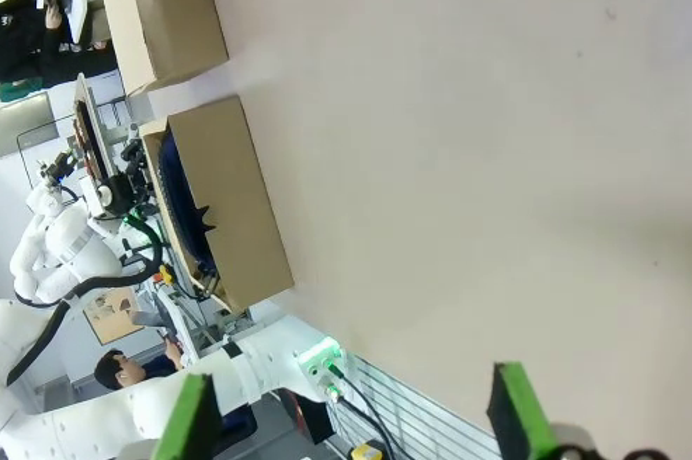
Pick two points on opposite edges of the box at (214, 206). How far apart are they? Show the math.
Actual size ≈ 23.3 cm
Edge pixels: (187, 113), (245, 308)
Size in pixels = √((245 − 187)² + (308 − 113)²) = 203 px
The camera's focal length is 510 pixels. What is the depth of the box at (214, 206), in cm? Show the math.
Distance = focal length × actual size ÷ size in pixels = 510 × 23.3 ÷ 203 = 58.5 cm
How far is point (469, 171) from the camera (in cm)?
29.6
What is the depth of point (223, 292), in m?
0.60
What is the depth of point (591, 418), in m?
0.28
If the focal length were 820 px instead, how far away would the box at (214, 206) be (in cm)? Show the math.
Distance = focal length × actual size ÷ size in pixels = 820 × 23.3 ÷ 203 = 94.1 cm
